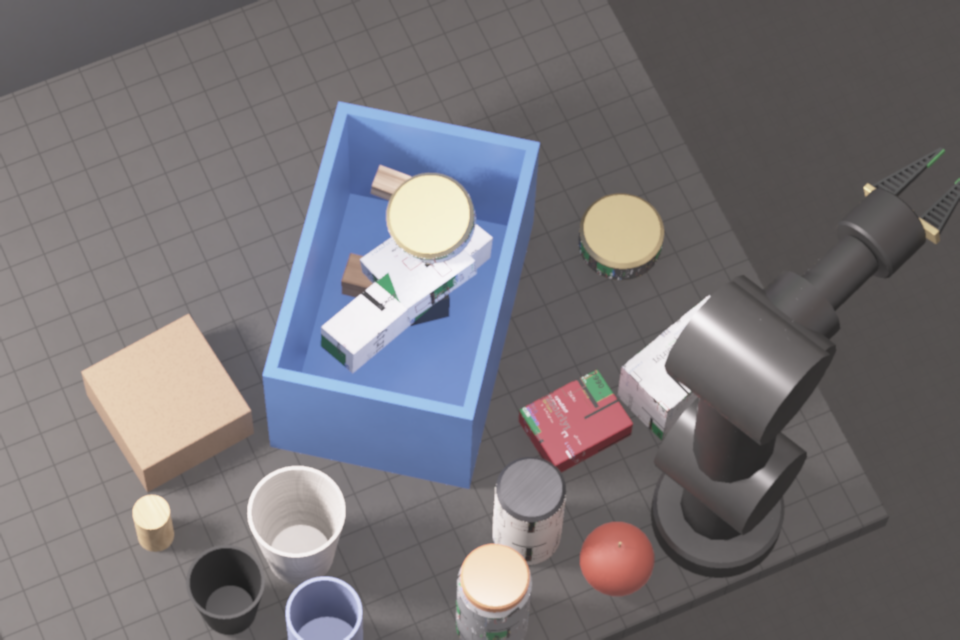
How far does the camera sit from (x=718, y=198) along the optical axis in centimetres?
380.1

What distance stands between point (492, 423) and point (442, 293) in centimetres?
13.9

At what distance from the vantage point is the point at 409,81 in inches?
122.94

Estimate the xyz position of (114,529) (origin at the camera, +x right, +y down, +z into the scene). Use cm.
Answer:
(-35.4, 20.3, 290.3)

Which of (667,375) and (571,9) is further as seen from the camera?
(571,9)

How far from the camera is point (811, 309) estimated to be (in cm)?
266.0

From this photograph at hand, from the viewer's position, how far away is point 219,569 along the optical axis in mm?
2847

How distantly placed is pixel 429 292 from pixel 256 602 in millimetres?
355

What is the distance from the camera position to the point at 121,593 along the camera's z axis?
2.875 metres

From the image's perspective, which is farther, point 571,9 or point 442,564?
point 571,9

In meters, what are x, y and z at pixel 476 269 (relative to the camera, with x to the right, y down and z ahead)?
(-0.004, -0.051, 3.028)

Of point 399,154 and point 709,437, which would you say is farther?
point 399,154

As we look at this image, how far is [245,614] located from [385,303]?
0.339 meters

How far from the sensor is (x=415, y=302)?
291.7cm

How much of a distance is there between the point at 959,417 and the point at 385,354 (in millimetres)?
977

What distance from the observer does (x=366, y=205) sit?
10.027 ft

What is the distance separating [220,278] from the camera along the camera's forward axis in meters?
3.021
